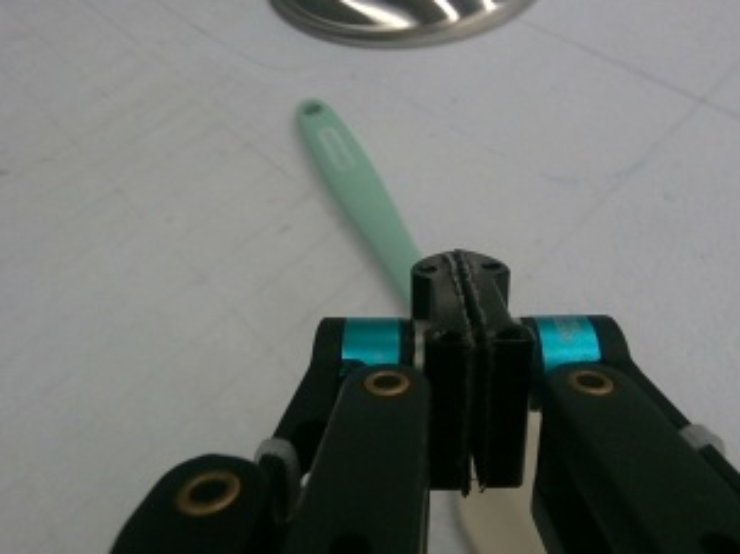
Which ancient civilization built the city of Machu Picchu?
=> Machu Picchu was built by the Inca.
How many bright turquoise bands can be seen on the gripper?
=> Two
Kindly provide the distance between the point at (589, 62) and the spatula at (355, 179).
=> 11.3 cm
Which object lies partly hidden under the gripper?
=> A utensil with a mint-green handle lies partly hidden under the gripper.
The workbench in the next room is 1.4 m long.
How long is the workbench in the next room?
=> The workbench in the next room is 1.4 m long.
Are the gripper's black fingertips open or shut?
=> Shut
